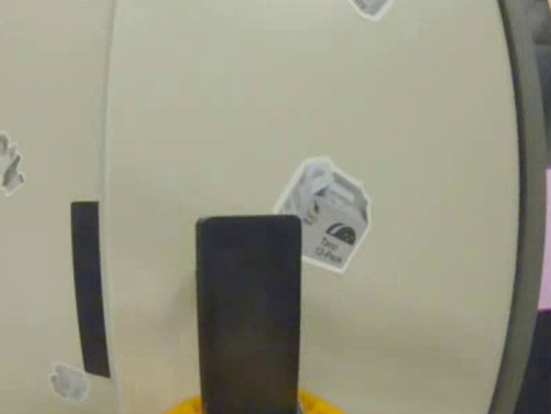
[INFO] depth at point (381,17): 22 cm
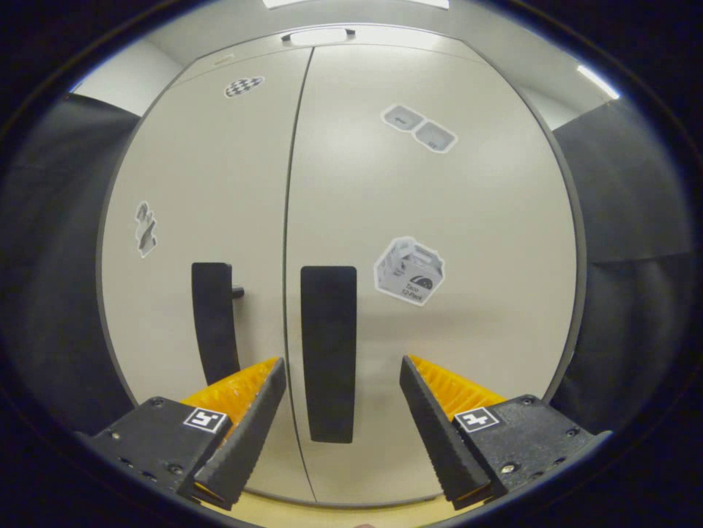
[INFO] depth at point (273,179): 16 cm
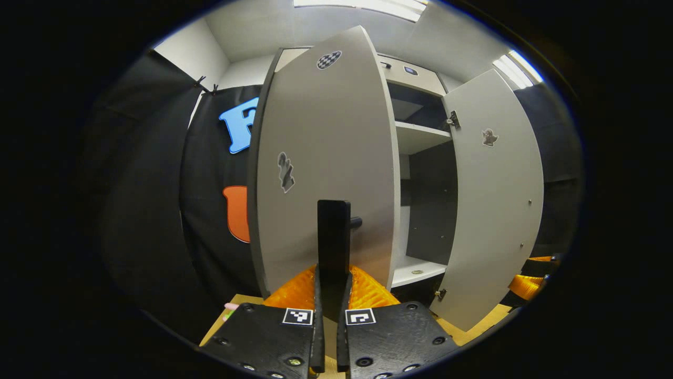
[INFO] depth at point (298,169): 19 cm
